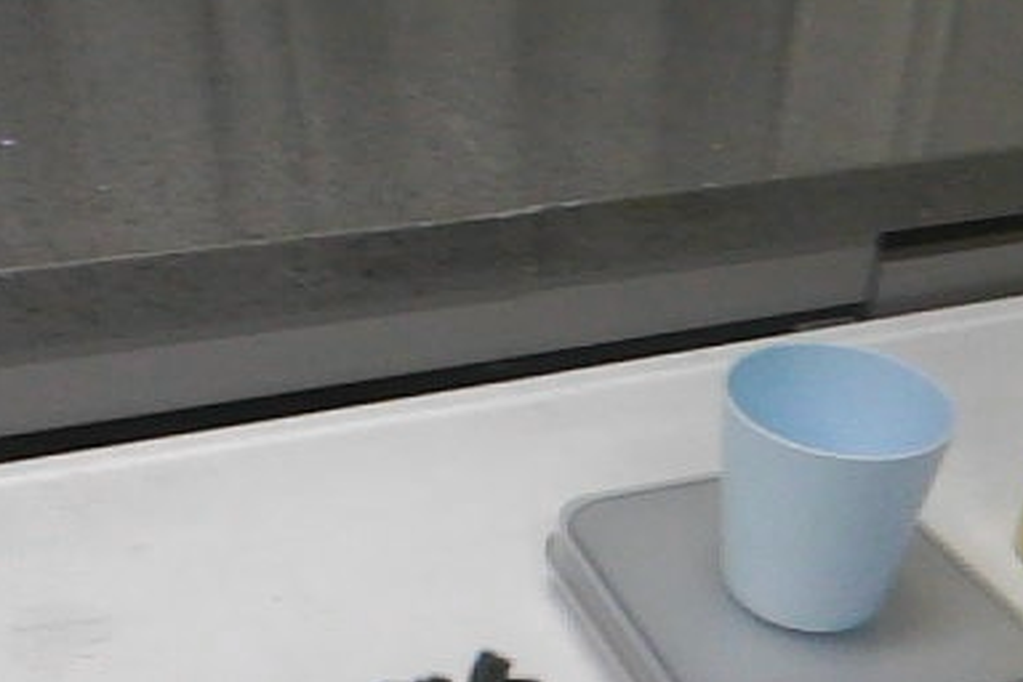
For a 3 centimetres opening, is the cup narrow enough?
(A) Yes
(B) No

(B)

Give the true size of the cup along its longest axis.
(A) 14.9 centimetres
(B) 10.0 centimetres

(B)

